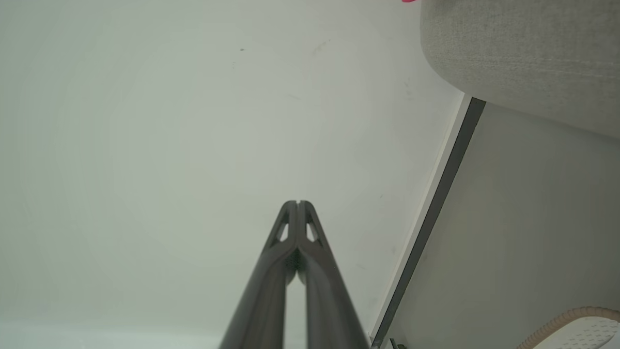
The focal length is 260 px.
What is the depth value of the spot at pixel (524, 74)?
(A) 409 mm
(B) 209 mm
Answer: (B)
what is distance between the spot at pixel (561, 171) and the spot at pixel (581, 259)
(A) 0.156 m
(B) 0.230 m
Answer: (A)
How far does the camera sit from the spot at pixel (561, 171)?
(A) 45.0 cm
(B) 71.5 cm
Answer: (A)
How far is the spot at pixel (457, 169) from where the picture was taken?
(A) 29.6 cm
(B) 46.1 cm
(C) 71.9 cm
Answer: (C)
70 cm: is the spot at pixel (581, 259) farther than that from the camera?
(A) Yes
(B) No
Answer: (B)
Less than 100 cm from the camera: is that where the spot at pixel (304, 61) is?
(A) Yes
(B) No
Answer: (A)
